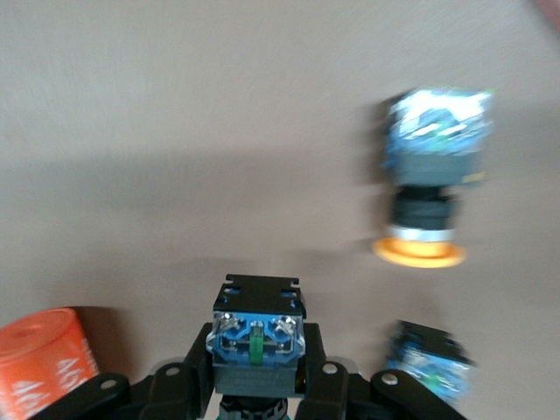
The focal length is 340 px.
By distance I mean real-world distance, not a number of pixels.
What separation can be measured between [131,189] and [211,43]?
3.36 inches

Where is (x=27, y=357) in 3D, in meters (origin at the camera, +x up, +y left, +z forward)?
(-0.074, 0.132, 0.174)

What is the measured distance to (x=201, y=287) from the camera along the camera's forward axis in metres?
0.198

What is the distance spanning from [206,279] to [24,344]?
0.099 meters

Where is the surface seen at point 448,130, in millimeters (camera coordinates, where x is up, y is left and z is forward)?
(35, -70, 143)

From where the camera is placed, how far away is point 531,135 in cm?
16.8

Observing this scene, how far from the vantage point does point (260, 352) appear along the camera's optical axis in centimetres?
12.3

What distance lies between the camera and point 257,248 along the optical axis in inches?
7.46

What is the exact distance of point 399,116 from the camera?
0.481 feet

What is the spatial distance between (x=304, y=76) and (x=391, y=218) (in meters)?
0.080

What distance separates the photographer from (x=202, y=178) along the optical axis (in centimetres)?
17.9

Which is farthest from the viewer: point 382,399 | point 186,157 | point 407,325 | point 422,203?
point 407,325

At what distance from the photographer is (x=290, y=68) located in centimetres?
16.1

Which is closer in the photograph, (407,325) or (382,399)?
(382,399)

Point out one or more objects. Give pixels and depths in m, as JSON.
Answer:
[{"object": "green-capped button", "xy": [256, 338], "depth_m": 0.123}]

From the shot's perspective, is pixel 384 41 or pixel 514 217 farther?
pixel 514 217

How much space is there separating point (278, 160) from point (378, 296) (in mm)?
98

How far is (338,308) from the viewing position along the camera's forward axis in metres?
0.200
